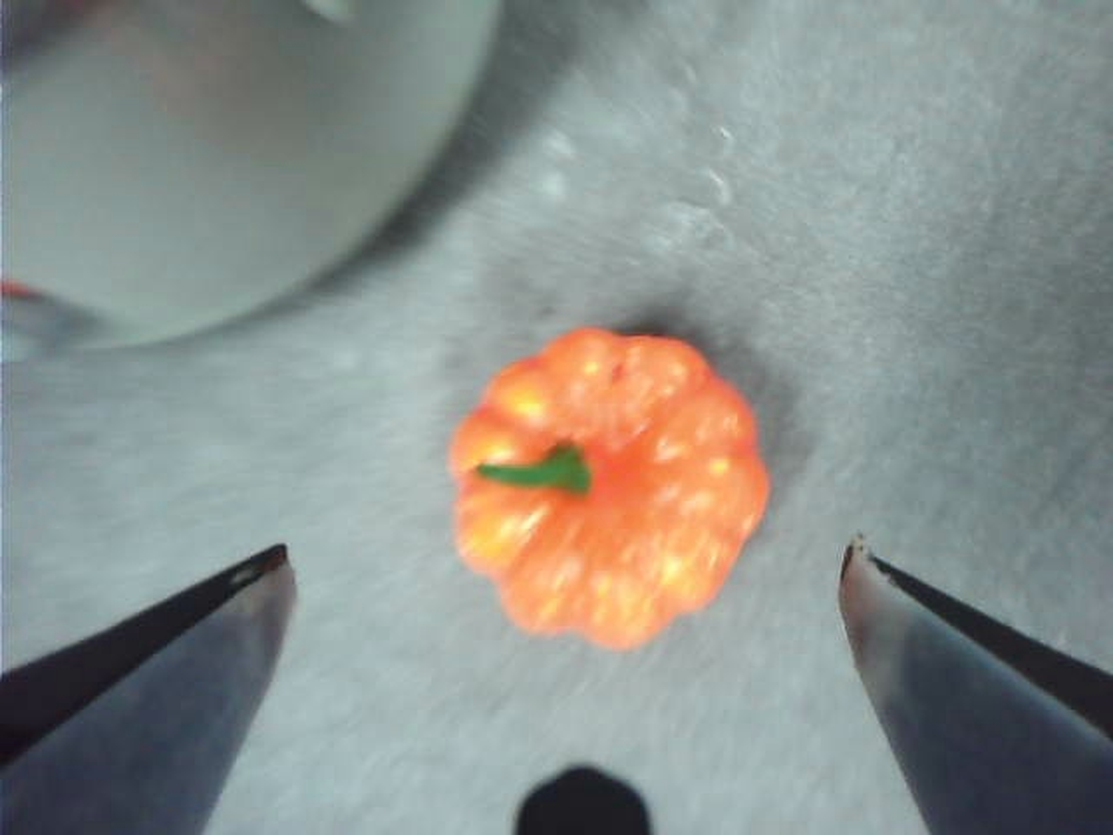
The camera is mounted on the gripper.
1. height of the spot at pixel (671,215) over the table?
approximately 0.0 cm
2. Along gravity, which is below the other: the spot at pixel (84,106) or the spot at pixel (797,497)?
the spot at pixel (797,497)
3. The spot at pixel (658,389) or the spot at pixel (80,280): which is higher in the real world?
the spot at pixel (80,280)
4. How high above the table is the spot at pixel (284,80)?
approximately 9.3 cm
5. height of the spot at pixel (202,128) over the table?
approximately 9.9 cm
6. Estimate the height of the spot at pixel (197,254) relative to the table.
approximately 6.6 cm
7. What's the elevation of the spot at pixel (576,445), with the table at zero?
approximately 5.2 cm
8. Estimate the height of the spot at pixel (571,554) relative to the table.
approximately 5.2 cm
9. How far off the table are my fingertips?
approximately 10.7 cm
